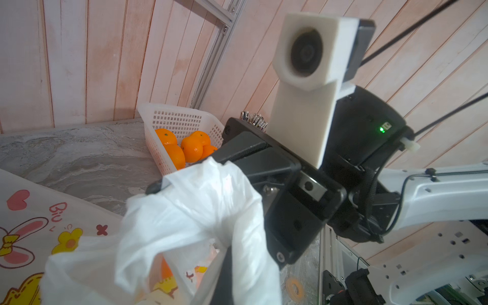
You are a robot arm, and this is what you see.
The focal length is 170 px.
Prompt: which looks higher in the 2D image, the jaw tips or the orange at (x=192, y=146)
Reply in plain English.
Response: The orange at (x=192, y=146) is higher in the 2D image.

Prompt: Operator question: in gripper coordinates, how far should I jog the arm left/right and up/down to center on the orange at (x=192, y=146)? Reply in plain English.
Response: It's 13.3 cm to the left and 10.8 cm down in the gripper's frame.

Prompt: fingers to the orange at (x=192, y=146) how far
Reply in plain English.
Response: Distance is 41.5 cm.

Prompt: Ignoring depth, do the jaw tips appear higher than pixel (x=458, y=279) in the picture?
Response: Yes.

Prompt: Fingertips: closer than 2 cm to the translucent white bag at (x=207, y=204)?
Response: no

